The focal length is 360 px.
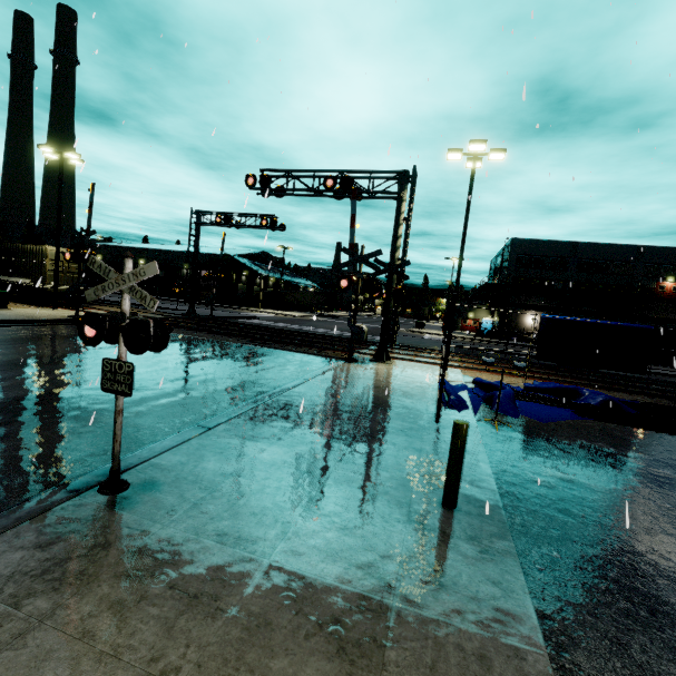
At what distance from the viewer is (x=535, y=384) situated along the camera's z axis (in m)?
13.2

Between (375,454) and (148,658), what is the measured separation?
14.1ft

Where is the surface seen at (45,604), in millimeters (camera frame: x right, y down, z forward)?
(-2305, 2097, 2862)

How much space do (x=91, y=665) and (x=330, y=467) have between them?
11.8 ft

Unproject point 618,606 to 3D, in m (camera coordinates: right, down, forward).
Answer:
(2.88, 2.75, 3.66)

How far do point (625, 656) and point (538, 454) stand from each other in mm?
4871

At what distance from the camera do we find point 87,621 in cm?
275

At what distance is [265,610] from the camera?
301cm

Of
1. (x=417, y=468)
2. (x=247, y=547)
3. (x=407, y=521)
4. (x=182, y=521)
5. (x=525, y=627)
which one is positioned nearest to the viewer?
(x=525, y=627)

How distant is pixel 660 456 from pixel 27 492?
12.3 metres

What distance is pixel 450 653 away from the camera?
2.81 m

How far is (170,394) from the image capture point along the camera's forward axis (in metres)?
9.32

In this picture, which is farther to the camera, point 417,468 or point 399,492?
point 417,468

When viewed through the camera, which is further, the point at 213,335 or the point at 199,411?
the point at 213,335

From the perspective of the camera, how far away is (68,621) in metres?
2.74

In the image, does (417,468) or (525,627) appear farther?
(417,468)

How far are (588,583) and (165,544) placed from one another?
4.57m

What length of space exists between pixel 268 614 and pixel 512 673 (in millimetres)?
1923

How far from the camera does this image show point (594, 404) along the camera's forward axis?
12.2 metres

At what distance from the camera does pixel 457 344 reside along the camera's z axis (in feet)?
104

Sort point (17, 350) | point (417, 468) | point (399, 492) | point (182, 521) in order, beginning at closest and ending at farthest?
point (182, 521), point (399, 492), point (417, 468), point (17, 350)

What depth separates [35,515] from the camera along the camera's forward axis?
384 cm

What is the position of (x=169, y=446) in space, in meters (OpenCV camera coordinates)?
(-2.69, 1.73, 5.77)
